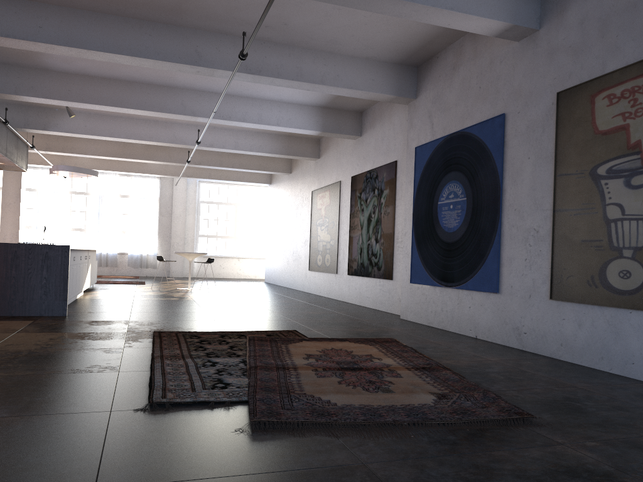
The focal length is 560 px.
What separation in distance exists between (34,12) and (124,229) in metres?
14.6

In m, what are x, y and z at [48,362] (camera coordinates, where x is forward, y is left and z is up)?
(4.43, 2.36, -0.87)

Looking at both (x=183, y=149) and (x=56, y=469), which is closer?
(x=56, y=469)

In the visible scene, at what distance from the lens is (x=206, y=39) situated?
7614 millimetres

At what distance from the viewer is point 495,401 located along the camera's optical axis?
357cm

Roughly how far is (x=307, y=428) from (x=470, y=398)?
1.21 m

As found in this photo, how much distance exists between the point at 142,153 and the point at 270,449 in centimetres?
1442

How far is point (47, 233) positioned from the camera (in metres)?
19.6

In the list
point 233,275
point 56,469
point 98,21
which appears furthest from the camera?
point 233,275

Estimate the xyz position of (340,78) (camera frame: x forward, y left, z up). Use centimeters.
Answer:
(828, 8, 260)

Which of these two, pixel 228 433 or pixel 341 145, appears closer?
pixel 228 433

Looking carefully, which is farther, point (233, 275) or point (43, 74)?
point (233, 275)

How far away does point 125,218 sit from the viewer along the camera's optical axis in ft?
67.8

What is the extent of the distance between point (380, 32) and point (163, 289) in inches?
350

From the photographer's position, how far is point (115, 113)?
1241 centimetres

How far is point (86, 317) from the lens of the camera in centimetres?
743

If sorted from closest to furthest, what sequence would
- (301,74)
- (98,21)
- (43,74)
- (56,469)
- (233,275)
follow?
(56,469), (98,21), (301,74), (43,74), (233,275)

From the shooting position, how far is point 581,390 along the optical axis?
4140 millimetres

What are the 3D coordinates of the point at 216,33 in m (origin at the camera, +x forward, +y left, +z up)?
(7.67, 1.77, 3.03)

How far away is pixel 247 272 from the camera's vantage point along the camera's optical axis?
73.1ft

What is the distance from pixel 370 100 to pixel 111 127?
6074mm

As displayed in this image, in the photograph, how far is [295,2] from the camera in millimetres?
6670

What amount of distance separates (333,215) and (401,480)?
10862mm
